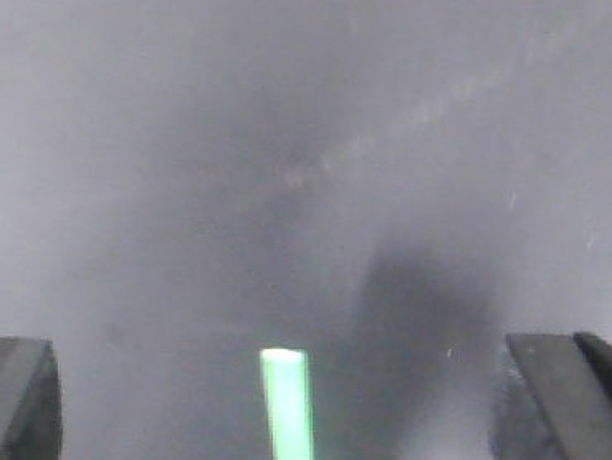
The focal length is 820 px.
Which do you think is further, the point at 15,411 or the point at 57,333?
the point at 57,333

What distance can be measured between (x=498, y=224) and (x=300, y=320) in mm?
58

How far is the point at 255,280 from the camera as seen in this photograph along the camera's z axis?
0.220 meters

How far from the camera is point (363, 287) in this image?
8.53 inches

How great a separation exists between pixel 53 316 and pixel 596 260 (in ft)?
0.473

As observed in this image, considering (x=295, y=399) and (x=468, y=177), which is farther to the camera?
(x=468, y=177)

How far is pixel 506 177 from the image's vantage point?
218mm

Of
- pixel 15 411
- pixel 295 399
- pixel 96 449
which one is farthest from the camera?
pixel 96 449

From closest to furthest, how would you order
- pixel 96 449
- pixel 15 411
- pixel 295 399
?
pixel 15 411 → pixel 295 399 → pixel 96 449

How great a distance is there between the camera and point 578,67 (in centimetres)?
22.2

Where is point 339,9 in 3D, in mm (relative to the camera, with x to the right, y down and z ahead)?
(10, -63, 231)

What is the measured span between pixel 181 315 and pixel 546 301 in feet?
0.311

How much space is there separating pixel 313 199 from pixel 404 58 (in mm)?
47

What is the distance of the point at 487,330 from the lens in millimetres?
212

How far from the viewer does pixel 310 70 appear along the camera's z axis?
22.9 centimetres

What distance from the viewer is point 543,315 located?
21.1 cm

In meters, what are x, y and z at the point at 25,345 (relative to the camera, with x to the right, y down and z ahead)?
(-0.037, 0.015, 0.108)

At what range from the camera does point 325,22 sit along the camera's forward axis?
231 millimetres

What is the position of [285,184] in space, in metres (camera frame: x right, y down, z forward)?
(-0.006, -0.012, 0.224)

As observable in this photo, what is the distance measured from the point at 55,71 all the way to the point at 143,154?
0.038 metres

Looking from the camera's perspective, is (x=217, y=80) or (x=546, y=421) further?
(x=217, y=80)

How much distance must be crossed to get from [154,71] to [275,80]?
0.036 metres

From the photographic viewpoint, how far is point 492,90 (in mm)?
223
